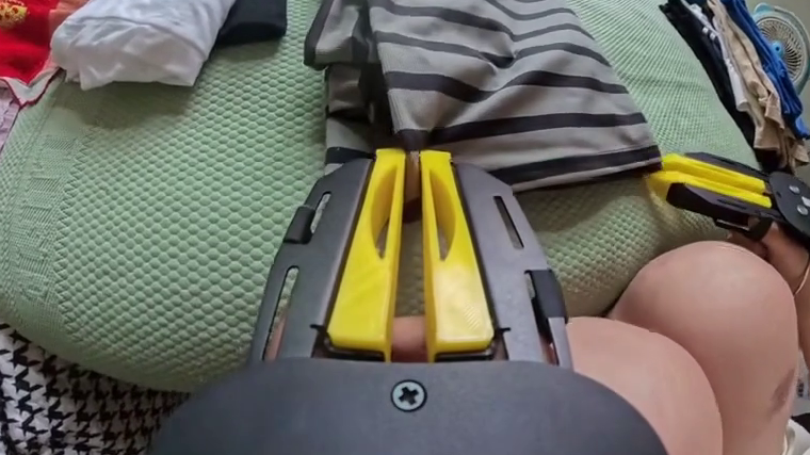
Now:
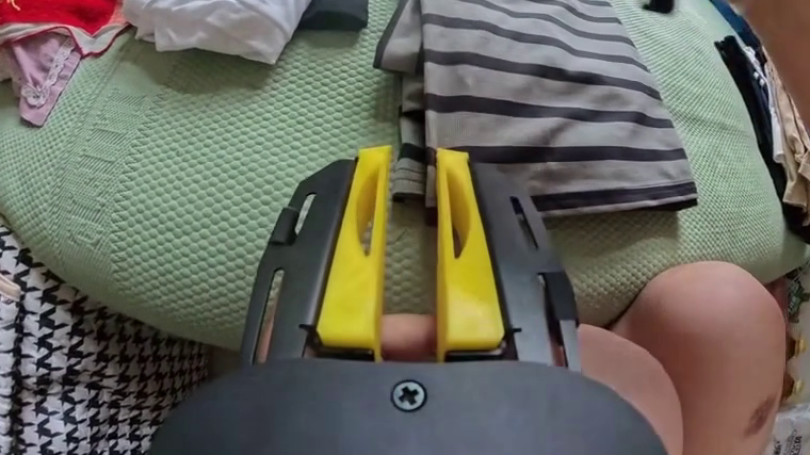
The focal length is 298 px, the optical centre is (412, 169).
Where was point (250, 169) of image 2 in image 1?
[176, 198]
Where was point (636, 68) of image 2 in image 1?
[582, 36]
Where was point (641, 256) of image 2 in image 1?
[612, 228]
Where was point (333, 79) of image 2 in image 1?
[254, 92]
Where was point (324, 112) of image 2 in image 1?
[247, 127]
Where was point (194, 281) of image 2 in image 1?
[137, 325]
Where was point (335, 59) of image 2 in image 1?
[255, 71]
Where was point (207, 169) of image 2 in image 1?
[135, 205]
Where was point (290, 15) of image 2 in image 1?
[204, 33]
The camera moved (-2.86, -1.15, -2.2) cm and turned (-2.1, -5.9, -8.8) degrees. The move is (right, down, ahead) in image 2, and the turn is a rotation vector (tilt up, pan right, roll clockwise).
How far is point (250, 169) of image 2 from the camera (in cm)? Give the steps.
In image 1: (176, 198)
Lens distortion: too large to triangulate
Depth ~ 22.8 cm
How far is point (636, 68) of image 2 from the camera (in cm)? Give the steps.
In image 1: (582, 36)
Lens distortion: too large to triangulate
Depth ~ 31.0 cm
